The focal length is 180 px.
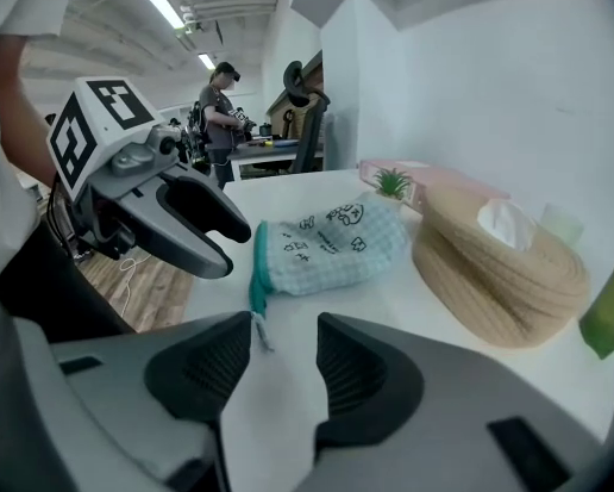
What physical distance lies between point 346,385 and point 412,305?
134mm

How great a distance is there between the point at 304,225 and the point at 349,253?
75mm

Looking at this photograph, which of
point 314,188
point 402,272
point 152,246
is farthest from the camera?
point 314,188

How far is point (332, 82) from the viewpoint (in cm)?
65.9

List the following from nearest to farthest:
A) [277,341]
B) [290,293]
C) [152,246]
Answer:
[152,246] < [277,341] < [290,293]

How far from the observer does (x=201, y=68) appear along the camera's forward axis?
2.700m

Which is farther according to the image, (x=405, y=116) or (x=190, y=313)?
(x=405, y=116)

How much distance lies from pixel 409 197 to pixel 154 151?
0.414m

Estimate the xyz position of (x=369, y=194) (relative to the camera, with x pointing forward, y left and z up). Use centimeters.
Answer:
(20.9, -7.7, 6.1)

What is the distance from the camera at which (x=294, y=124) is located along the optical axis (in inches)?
85.68

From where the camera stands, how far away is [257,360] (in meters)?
0.134

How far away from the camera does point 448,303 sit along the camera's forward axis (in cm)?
16.5

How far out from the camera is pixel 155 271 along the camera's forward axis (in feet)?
3.828

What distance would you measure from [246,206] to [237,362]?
1.036ft

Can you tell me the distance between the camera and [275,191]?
432 millimetres

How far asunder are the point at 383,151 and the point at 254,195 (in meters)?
0.584

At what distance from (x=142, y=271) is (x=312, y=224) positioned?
165.0 centimetres

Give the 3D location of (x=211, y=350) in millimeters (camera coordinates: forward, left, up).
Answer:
(69, 42, -48)

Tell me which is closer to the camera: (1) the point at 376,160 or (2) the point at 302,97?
(1) the point at 376,160

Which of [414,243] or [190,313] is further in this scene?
[414,243]

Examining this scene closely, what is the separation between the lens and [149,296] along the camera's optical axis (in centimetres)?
97.2

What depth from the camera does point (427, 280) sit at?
0.191 m

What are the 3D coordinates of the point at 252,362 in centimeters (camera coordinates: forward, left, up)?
(13.2, 4.2, -9.7)
